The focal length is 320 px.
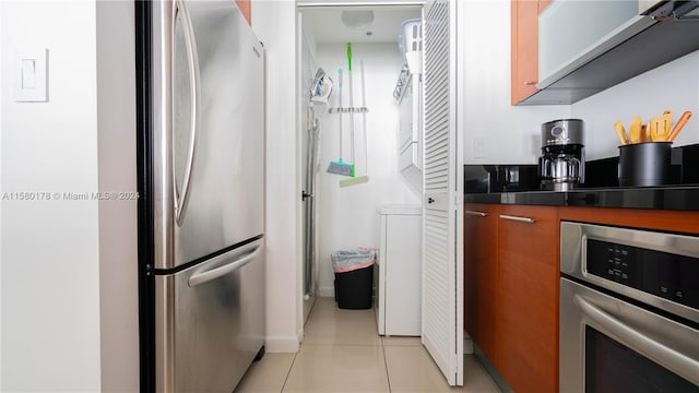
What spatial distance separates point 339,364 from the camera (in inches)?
67.2

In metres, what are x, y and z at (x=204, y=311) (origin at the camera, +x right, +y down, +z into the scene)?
(-0.51, 0.40, 1.10)

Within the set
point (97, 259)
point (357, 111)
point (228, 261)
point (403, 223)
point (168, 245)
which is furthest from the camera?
point (357, 111)

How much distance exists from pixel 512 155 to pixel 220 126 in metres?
1.61

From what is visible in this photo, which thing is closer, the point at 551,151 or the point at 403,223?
the point at 551,151

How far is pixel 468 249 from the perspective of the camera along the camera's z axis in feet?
5.81

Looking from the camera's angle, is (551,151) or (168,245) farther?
(551,151)

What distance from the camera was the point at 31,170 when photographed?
0.78 metres

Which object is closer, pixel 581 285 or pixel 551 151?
pixel 581 285

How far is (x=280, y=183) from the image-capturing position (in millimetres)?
1823

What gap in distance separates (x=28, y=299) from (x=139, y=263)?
23cm

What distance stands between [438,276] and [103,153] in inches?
57.6

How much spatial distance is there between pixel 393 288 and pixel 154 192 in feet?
4.99

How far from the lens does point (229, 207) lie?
1278 millimetres

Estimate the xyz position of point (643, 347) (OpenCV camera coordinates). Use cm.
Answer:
(61, 31, 66)

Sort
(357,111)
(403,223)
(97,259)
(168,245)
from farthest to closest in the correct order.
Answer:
(357,111) > (403,223) > (168,245) > (97,259)

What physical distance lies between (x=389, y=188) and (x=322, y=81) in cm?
108

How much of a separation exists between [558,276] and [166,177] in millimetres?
1198

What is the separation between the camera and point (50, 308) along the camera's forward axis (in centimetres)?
78

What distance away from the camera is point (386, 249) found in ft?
6.68

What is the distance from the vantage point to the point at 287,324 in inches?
72.0

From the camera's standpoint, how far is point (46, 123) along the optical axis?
780mm

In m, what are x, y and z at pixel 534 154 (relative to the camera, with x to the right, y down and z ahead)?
(1.09, -0.25, 1.85)
